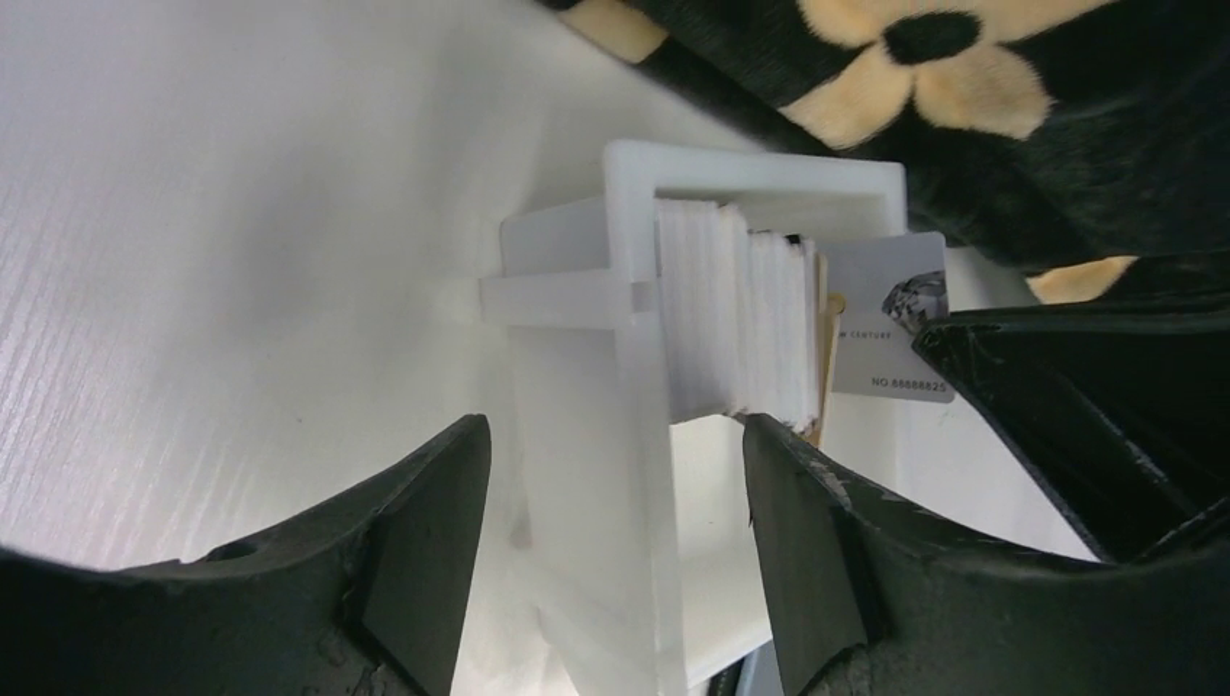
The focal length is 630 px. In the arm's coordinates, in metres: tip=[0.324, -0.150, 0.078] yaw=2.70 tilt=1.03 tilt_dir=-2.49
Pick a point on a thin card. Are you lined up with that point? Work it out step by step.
Thin card: at (885, 271)
Where the gripper would land if lowered vertically: (616, 428)
Error right in the picture ~ 0.098 m
Error up in the picture ~ 0.042 m
Picture right, in the arm's axes = (cos(yaw), sin(yaw)) = (cos(2.70), sin(2.70)) = (-0.904, 0.427)
Picture up, in the arm's axes = (-sin(yaw), cos(yaw)) = (-0.427, -0.904)
Move = error right * picture right + error up * picture up = 0.098 * (-0.904, 0.427) + 0.042 * (-0.427, -0.904) = (-0.107, 0.004) m
New position = tip + move = (0.324, -0.150) + (-0.107, 0.004) = (0.217, -0.146) m
Distance to move = sqrt((-0.107)**2 + 0.004**2) = 0.107 m
Lined up (within 0.02 m)? 0.107 >= 0.02, so no
